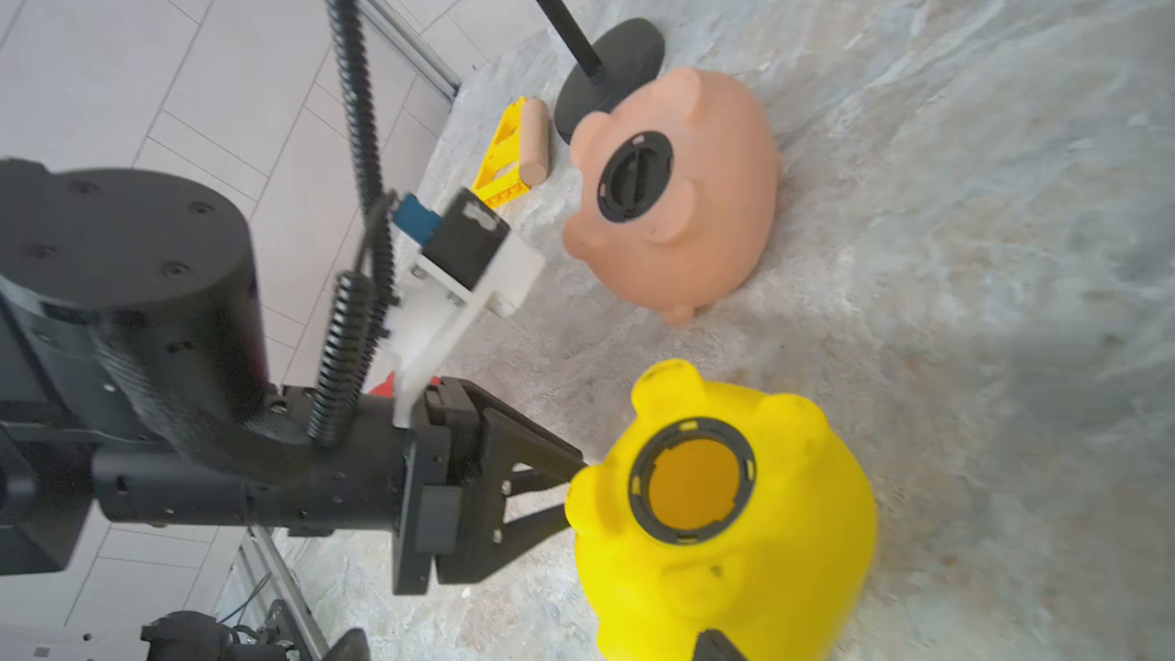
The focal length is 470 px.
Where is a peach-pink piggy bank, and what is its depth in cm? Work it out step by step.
Position in the image: (677, 158)
Endpoints: (583, 179), (774, 212)
Size in the image = √((774 − 583)² + (212 − 179)²) = 194 px
Actual size ≈ 10.1 cm
Depth = focal length × actual size / size in the image = 470 × 10.1 / 194 = 24.5 cm
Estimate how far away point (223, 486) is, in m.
0.181
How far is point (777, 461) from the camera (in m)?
0.149
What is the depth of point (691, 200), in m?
0.208
